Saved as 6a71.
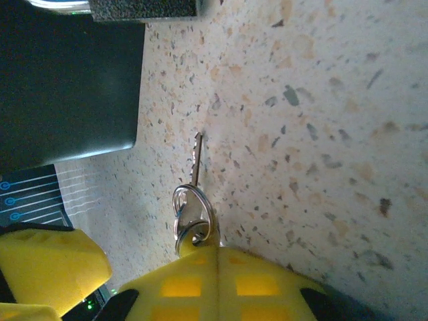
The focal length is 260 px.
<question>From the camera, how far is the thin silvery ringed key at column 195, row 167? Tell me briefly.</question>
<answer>Maybe 94 millimeters.</answer>
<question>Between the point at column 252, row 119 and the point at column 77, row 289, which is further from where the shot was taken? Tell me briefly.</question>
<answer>The point at column 77, row 289 is further away.</answer>
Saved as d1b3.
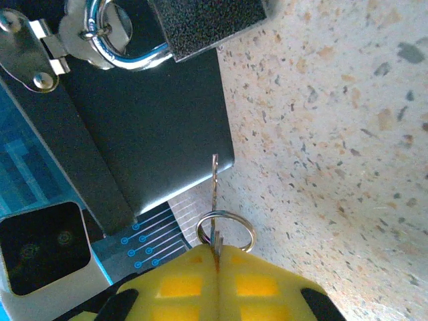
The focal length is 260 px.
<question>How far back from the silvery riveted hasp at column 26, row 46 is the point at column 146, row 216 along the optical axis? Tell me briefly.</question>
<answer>587 millimeters farther.</answer>
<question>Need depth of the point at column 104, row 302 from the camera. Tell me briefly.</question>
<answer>Looks like 147 millimeters.</answer>
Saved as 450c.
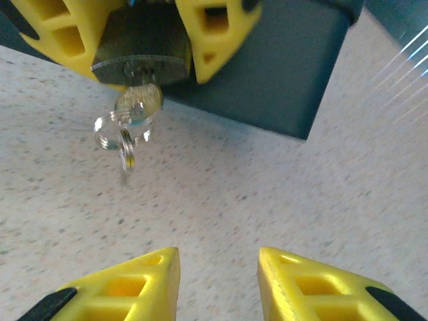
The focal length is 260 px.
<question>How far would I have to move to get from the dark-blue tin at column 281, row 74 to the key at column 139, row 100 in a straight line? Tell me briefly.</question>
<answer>It comes to 66 millimeters.</answer>
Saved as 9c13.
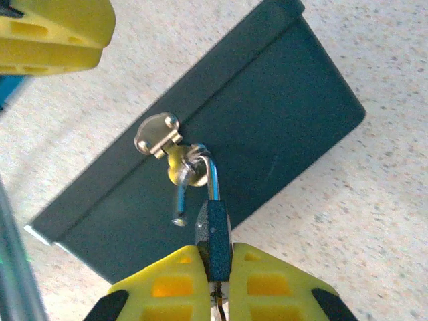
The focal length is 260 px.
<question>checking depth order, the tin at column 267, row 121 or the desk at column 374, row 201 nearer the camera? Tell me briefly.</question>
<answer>The tin is the nearer one.</answer>
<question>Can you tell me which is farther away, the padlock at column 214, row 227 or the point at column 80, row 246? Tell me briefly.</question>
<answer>My answer is the point at column 80, row 246.</answer>
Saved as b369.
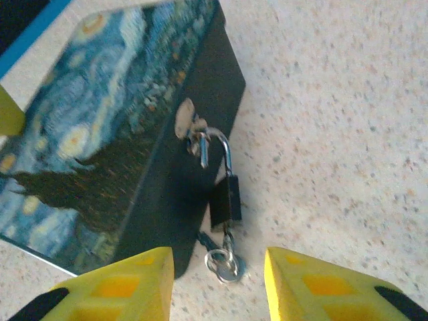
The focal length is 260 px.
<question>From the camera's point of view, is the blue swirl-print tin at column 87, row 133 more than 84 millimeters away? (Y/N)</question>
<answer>Y</answer>
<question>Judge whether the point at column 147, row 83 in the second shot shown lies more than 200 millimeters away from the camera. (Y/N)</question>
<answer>N</answer>
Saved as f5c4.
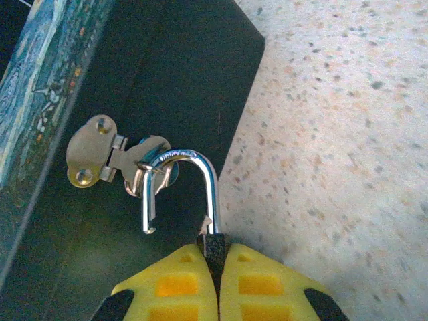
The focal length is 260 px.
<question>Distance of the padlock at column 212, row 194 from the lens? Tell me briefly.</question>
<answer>Somewhere near 90 millimeters.</answer>
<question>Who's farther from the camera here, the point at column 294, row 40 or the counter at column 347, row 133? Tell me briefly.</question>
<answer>The point at column 294, row 40, I'd say.</answer>
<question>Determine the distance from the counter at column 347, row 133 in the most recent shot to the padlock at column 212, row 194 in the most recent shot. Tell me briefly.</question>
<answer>It comes to 55 millimeters.</answer>
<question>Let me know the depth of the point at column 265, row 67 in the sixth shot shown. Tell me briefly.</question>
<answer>Estimated at 129 millimeters.</answer>
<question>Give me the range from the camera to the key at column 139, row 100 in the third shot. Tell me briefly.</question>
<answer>Its depth is about 84 millimeters.</answer>
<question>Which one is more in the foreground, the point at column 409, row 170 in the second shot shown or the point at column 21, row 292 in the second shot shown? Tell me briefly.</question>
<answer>The nearer one is the point at column 409, row 170 in the second shot shown.</answer>
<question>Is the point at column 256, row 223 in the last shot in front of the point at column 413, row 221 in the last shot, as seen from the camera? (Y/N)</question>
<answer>N</answer>
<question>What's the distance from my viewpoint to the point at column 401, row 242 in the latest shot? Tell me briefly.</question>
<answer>Around 78 millimeters.</answer>
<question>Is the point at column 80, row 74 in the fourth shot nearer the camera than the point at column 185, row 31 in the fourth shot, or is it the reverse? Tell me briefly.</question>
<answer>That's the point at column 185, row 31 in the fourth shot.</answer>
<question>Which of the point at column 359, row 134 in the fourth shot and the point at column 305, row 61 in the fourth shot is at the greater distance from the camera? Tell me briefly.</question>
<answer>The point at column 359, row 134 in the fourth shot is farther.</answer>
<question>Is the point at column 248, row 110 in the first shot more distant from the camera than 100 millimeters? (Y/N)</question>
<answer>N</answer>
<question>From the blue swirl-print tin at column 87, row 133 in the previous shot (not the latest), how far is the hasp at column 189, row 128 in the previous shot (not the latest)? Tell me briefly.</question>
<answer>58 millimeters or so.</answer>
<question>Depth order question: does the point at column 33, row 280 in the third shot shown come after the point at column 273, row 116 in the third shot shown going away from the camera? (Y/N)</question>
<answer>Y</answer>
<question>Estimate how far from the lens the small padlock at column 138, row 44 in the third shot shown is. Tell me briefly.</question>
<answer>It's 82 millimeters away.</answer>
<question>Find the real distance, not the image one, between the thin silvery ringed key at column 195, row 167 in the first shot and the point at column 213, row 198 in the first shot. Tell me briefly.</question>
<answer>About 13 millimeters, straight-line.</answer>
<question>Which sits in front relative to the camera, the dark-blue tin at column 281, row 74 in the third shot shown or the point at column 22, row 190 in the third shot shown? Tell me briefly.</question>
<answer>It's the dark-blue tin at column 281, row 74 in the third shot shown.</answer>
